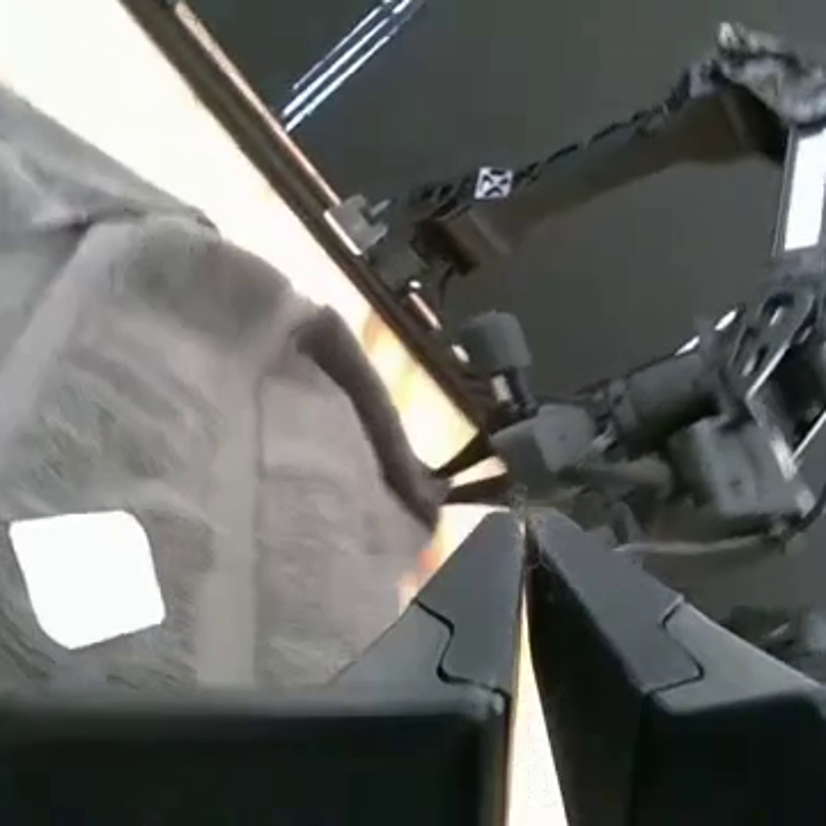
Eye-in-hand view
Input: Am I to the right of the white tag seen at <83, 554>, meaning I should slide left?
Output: Yep.
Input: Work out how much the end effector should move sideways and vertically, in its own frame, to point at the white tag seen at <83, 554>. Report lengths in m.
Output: It's 0.145m to the left and 0.079m down.
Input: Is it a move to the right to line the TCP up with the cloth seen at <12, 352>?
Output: Nope.
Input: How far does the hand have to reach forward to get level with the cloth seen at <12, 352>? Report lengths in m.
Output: Close to 0.186m.
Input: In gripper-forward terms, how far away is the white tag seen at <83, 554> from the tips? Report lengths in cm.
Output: I'd say 13.4cm.
